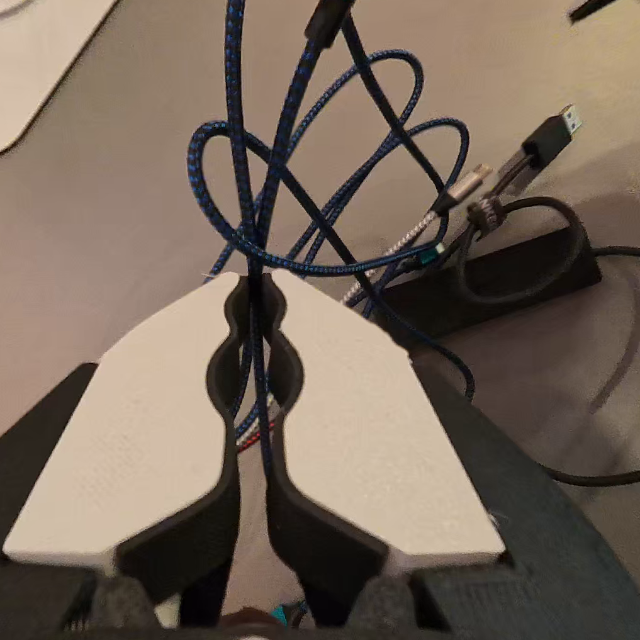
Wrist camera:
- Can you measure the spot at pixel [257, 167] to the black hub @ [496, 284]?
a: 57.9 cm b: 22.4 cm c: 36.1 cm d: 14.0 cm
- d
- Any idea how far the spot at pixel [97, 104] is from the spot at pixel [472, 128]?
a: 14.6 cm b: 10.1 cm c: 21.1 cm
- c
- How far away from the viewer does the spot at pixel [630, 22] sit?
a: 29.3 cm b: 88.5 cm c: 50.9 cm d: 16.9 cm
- a
